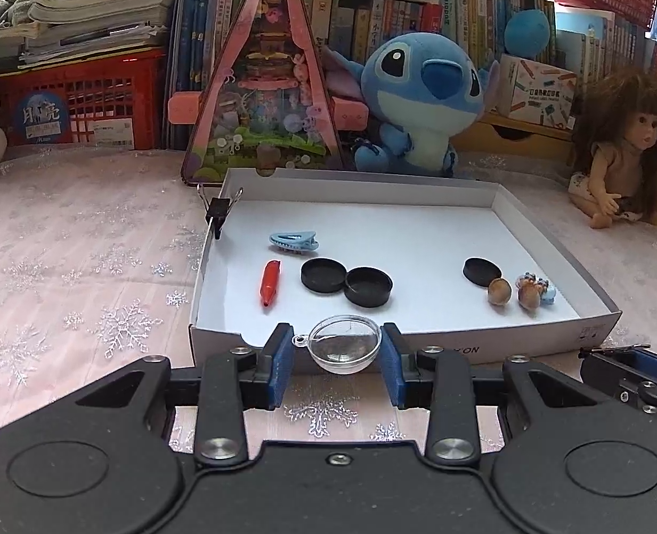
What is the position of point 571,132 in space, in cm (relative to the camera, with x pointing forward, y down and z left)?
(52.2, -20.8, -38.7)

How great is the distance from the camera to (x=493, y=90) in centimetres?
46.8

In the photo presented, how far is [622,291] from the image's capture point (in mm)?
324

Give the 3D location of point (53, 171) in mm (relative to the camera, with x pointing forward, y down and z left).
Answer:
(394, -110, 340)

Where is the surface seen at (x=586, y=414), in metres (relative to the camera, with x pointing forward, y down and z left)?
(0.063, 0.030, -0.050)

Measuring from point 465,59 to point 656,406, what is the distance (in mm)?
398

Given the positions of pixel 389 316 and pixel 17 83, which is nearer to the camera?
pixel 389 316

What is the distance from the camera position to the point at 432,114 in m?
0.40

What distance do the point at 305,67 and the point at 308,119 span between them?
5.6cm

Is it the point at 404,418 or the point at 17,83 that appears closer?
the point at 404,418

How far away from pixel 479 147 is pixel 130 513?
22.72 inches

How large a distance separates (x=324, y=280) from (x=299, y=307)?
3.0cm

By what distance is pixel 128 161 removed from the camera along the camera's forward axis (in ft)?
1.42

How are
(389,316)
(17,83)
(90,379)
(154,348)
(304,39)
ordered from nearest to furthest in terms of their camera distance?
(90,379) < (154,348) < (389,316) < (304,39) < (17,83)

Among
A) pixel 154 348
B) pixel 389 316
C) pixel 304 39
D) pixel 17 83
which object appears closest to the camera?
pixel 154 348

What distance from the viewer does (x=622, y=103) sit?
39.8cm

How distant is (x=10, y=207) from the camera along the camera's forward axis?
32.3cm

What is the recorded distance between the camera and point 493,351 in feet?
0.76

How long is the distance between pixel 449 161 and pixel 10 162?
1.854 feet

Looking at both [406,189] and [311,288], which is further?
[406,189]

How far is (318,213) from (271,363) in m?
0.28

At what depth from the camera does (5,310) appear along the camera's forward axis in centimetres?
21.7

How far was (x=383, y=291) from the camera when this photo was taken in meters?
0.28
